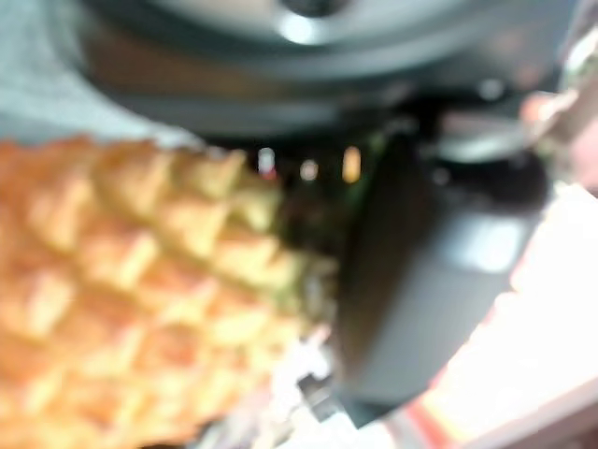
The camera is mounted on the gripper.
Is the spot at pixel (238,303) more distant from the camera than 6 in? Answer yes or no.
No
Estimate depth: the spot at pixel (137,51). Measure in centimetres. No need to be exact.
4
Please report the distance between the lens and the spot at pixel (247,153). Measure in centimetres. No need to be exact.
7
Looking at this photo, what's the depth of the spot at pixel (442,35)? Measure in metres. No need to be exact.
0.04
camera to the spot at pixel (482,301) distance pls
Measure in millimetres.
50
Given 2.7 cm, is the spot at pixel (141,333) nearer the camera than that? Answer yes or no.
No
